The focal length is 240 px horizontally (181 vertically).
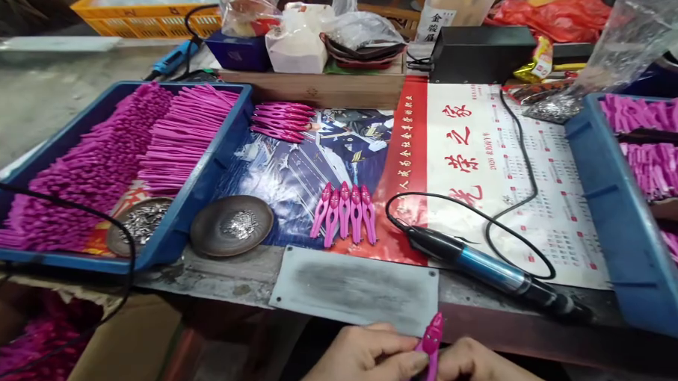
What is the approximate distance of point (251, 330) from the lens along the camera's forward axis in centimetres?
69.4

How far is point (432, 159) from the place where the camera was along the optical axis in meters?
0.41

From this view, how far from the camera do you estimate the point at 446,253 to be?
0.965ft

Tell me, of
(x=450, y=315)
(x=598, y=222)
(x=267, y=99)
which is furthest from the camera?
(x=267, y=99)

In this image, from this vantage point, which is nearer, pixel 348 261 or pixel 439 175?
pixel 348 261

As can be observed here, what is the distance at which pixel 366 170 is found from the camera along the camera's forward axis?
400 millimetres

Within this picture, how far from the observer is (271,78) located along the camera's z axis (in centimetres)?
41.5

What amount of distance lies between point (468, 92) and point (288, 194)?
0.47 metres

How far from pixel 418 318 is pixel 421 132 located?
1.243ft

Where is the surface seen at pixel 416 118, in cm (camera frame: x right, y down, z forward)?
(15.5, -19.3, 45.9)

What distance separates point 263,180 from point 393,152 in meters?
0.24

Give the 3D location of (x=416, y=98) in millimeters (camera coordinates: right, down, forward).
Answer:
(166, -262, 487)

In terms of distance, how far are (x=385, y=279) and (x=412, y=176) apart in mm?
208

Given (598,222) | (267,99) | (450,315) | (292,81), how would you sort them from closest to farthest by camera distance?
1. (450,315)
2. (598,222)
3. (292,81)
4. (267,99)

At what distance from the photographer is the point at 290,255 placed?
32.9cm

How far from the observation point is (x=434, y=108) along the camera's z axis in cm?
46.9

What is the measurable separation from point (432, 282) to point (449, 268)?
0.03m

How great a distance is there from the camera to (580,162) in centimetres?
37.7

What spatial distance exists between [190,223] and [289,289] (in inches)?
7.41

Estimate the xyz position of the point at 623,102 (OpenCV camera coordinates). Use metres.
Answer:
(0.428, -0.176, 0.349)

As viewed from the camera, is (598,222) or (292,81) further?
(292,81)

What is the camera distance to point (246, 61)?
0.39 metres
